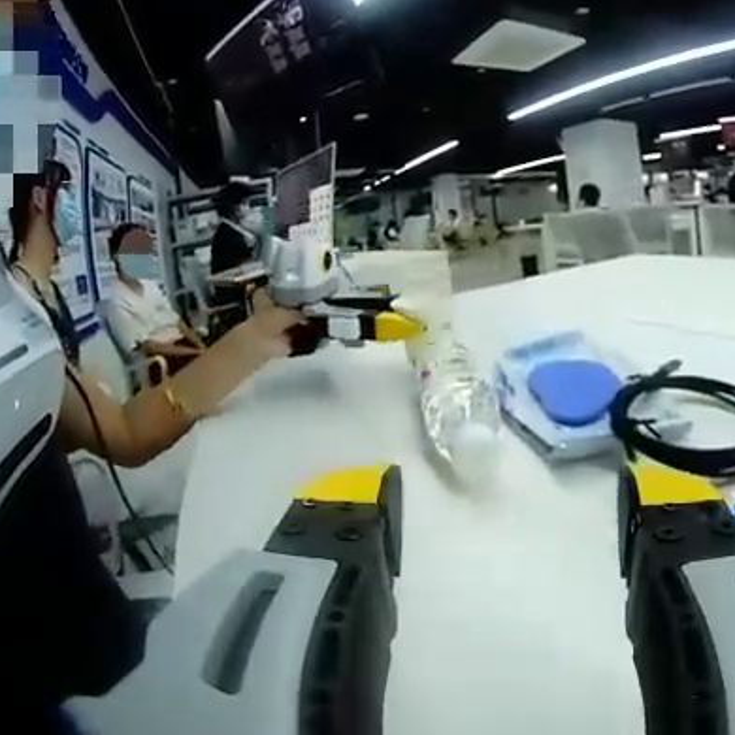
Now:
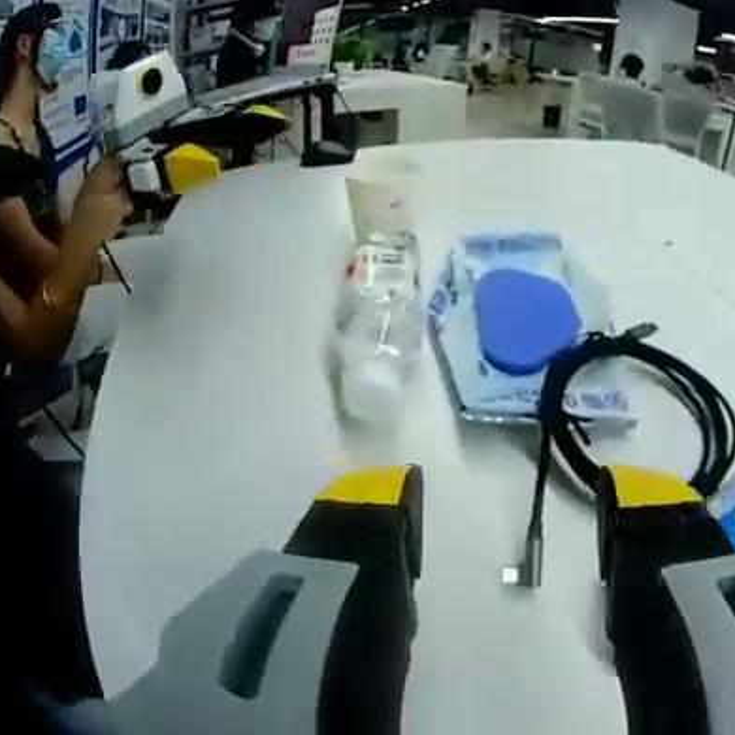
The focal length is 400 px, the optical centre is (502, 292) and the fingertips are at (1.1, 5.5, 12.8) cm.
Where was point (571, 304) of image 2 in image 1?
[608, 369]
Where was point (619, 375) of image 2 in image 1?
[666, 401]
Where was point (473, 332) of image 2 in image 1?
[537, 408]
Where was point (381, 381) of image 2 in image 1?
[478, 434]
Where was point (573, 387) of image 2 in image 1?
[634, 412]
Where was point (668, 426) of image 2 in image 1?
[718, 421]
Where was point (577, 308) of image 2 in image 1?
[613, 370]
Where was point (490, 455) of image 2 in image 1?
[583, 480]
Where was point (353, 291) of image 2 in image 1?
[432, 384]
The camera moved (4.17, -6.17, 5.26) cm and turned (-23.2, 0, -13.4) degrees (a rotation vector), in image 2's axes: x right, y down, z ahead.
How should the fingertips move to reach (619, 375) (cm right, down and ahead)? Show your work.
Match in image 1: (666, 401)
Lens distortion: too large to triangulate
Depth by eye: about 25.0 cm
Right of the camera: about 7.6 cm
Down from the camera: about 5.5 cm
From the fingertips = (right, down, depth) - fingertips = (7.6, 5.5, 25.0) - (1.1, 5.5, 12.8) = (6.5, 0.0, 12.2) cm
Between the fingers? no
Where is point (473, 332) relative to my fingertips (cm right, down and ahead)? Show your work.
Match in image 1: (537, 408)
Lens distortion: small
With the camera's turn undone = (537, 408) rotated by (23.2, 0, 13.4) degrees = (528, 249)
Shift in y = 249 - 332 = -83 px
Pixels from centre = 249 - 292 = -43 px
Depth = (focal length * move down - pixels from centre * move ahead) / shift = (400 * (-6.17) - (-43) * 5.26) / (-83) = (-2468 - (-226.18)) / (-83) = -2241.82 / (-83) = 27.0 cm
Right of the camera = (x - centre x) * depth / focal length = (473 - 502) * 27.0 / 400 = -2.0 cm
Down from the camera = (y - centre y) * depth / focal length = (332 - 292) * 27.0 / 400 = 2.7 cm
From the fingertips = (right, down, depth) - fingertips = (-2.0, 2.7, 27.0) - (1.1, 5.5, 12.8) = (-3.1, -2.8, 14.2) cm
Between the fingers? no
